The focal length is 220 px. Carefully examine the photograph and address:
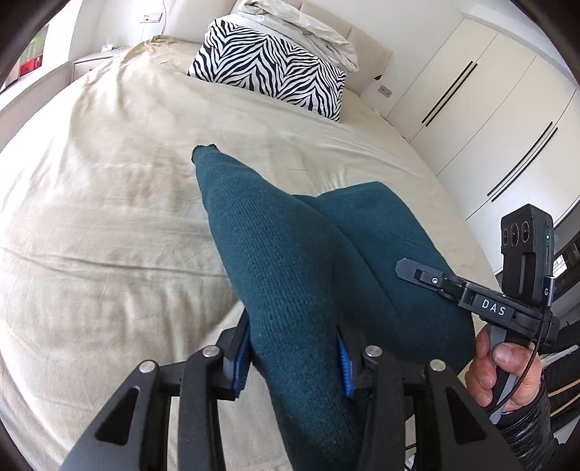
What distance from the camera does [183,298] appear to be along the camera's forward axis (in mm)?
204

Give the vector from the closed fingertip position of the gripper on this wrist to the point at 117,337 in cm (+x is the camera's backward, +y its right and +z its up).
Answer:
(-1.7, -15.9, -4.5)

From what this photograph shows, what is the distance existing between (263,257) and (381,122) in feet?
5.212

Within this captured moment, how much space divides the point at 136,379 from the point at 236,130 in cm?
47.3

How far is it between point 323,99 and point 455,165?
1.747 meters

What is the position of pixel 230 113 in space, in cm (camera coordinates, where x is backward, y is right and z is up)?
(-45.4, -14.6, 33.3)

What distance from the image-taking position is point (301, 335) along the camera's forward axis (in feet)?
0.270

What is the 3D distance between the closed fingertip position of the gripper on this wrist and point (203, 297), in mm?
123

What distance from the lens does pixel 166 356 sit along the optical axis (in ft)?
0.542

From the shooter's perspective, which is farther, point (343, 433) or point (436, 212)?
point (436, 212)

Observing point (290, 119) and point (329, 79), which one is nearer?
point (290, 119)

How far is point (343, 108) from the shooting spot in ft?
3.309

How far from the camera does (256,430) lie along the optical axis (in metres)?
0.158

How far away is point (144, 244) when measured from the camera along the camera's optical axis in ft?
0.689

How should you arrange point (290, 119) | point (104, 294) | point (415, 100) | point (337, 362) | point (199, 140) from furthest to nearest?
point (415, 100)
point (290, 119)
point (199, 140)
point (104, 294)
point (337, 362)

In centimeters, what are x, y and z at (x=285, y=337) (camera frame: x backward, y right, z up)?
(-8.3, -0.2, -3.4)

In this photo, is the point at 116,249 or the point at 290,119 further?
the point at 290,119

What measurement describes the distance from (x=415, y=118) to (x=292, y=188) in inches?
100.87

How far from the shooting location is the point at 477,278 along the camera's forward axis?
2.034ft

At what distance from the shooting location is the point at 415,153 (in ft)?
3.991

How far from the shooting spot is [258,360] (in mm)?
85

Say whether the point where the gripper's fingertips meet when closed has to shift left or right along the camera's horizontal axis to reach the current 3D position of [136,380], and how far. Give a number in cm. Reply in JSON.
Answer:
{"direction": "left", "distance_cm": 5.2}

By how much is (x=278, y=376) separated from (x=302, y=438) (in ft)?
0.094

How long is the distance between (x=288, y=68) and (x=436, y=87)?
2.202 meters

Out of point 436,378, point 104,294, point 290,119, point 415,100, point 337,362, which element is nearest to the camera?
point 436,378

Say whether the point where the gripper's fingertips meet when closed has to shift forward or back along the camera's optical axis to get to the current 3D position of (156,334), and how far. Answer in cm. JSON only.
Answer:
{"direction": "forward", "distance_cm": 4.0}

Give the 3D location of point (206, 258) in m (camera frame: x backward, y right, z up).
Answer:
(-0.238, -0.095, -0.009)
